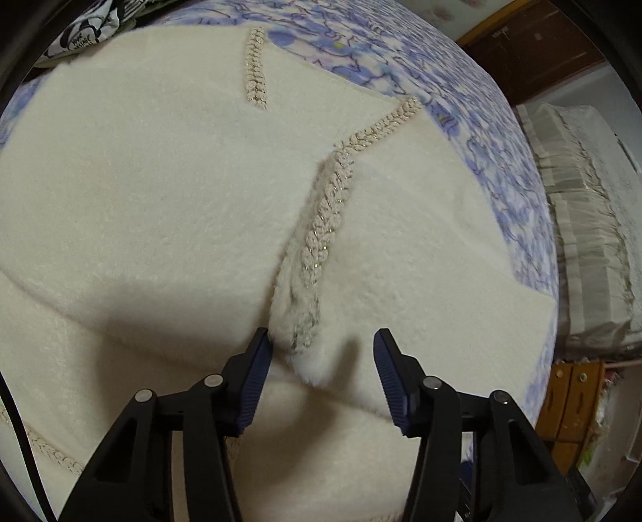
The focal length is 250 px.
Q: From where this photo was taken, how far away is the surface at (308, 102)? Report lengths in m.
A: 0.172
Q: Farther one, the surface at (186, 125) or the surface at (414, 208)?
A: surface at (414, 208)
Q: Which is closer to the camera if you compare the neckline near (255, 80) and the surface at (307, 449)?
A: surface at (307, 449)
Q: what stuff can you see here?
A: a cream fuzzy garment with braided trim, a blue and white patterned cover, a black gripper, a black and white printed cloth, pale ruffled fabric and some wooden furniture.
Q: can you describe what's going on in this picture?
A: a black two-fingered gripper is reaching over a fluffy cream garment with braided trim, which is spread out on a blue and white patterned surface. off to the right there's some pale ruffled fabric and wooden furniture. part of the garment is folded over near the gripper's fingers.
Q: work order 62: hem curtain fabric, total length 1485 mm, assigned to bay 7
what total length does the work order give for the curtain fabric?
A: 1485 mm
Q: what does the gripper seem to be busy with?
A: handling or folding a garment
